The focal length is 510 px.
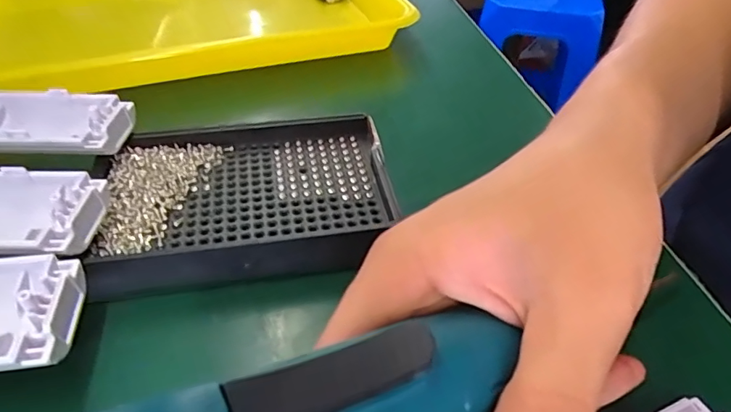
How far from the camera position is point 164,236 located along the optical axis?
22.0cm

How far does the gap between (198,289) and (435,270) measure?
11.6 centimetres

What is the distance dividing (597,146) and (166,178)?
7.47 inches

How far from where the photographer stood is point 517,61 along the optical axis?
1.708 m

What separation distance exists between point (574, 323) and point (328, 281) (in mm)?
120

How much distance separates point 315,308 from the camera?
0.734 feet

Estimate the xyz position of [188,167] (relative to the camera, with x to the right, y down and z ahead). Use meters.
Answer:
(-0.088, -0.019, 0.252)

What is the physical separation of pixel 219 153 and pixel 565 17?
1.130 meters

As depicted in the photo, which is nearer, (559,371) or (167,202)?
(559,371)

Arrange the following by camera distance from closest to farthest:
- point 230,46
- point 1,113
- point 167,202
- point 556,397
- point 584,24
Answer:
point 556,397 → point 167,202 → point 1,113 → point 230,46 → point 584,24

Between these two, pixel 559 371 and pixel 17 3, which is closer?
pixel 559 371

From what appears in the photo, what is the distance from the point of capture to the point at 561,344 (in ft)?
0.413

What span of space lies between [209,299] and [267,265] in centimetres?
2.9

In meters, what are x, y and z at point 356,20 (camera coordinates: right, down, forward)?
(-0.008, -0.172, 0.471)

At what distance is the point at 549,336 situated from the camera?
12.8cm

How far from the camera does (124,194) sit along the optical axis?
233mm

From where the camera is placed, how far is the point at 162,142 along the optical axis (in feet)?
0.854

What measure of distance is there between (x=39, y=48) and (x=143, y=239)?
37.7 centimetres

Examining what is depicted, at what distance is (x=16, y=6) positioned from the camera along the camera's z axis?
438mm

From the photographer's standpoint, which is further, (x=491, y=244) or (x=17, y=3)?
(x=17, y=3)

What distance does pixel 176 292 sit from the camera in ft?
0.703

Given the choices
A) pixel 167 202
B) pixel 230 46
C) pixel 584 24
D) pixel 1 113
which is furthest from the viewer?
pixel 584 24

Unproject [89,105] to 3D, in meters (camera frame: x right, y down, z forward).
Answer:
(-0.141, -0.051, 0.259)
